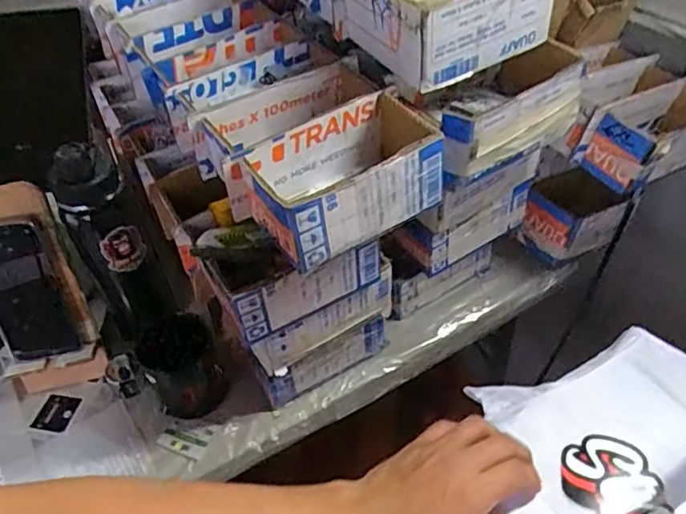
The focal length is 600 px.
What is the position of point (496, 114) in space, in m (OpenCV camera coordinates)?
(0.138, -0.128, 0.539)

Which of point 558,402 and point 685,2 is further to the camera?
point 685,2

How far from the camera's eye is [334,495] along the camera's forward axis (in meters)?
0.422

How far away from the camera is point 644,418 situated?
1.670ft

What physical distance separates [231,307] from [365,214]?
0.144m

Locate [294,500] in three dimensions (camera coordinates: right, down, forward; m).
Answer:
(-0.033, 0.167, 0.410)

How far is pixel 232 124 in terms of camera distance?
0.574m

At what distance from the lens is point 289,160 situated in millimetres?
548

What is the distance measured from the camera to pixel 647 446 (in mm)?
493

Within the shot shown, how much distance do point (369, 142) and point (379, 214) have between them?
10.4 centimetres

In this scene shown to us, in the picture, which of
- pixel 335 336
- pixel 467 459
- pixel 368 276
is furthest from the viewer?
pixel 335 336

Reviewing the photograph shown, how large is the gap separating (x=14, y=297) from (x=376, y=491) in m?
0.550

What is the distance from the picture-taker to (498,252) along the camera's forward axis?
2.746ft

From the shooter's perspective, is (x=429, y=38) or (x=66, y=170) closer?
(x=429, y=38)

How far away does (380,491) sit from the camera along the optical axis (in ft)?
1.406

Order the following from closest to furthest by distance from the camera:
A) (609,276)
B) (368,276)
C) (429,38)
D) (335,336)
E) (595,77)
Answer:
(429,38)
(368,276)
(335,336)
(595,77)
(609,276)

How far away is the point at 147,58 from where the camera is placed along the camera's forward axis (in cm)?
70.3

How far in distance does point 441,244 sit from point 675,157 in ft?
0.910

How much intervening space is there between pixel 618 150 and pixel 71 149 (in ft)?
1.953

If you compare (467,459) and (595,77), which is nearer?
(467,459)

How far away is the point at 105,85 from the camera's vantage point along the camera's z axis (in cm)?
82.1

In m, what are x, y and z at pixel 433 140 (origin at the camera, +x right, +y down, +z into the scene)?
(0.077, -0.098, 0.503)

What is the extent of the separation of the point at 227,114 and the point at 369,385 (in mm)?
370
